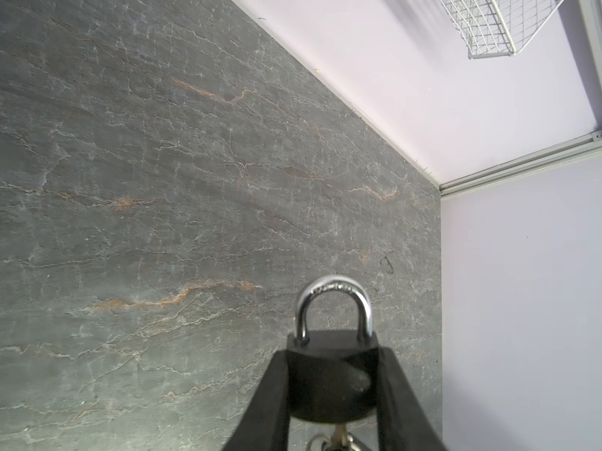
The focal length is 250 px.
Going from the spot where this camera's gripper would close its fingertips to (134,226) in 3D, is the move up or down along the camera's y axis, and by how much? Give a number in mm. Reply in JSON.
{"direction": "up", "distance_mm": 49}

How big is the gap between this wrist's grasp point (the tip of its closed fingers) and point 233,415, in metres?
0.29

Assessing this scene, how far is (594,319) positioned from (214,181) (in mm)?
723

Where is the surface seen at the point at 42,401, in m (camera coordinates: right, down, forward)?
(-0.217, 0.140, 0.243)

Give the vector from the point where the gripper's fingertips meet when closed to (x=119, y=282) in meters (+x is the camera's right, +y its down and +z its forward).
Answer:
(-0.195, 0.005, 0.190)

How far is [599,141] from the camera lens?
488 mm

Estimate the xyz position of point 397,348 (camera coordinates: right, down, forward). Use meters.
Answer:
(0.200, 0.235, 0.504)

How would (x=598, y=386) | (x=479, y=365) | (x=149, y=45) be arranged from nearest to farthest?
(x=149, y=45) → (x=598, y=386) → (x=479, y=365)

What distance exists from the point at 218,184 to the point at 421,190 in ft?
1.80

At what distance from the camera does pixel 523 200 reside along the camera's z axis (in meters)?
0.59

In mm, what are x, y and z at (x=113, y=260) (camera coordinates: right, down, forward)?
(-192, 33, 286)

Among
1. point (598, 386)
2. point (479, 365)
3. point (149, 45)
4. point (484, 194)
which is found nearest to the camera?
point (149, 45)

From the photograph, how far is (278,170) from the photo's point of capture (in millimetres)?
421

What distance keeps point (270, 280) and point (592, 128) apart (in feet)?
2.49

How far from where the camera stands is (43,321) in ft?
0.83

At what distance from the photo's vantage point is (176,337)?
30.2 cm

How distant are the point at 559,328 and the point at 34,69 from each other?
88.3cm

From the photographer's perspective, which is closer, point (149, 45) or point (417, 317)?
point (149, 45)

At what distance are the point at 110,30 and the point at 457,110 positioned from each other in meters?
0.63

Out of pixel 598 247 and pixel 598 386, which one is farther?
pixel 598 247

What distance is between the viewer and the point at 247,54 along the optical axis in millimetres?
430

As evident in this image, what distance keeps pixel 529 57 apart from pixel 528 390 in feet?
1.99

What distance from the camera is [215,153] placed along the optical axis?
1.207 ft

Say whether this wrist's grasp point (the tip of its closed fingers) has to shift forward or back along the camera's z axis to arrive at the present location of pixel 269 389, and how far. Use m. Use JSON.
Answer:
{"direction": "back", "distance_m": 0.020}

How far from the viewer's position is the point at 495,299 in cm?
56.4

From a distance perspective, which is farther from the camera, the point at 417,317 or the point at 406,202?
the point at 406,202

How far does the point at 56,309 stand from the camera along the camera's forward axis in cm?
25.7
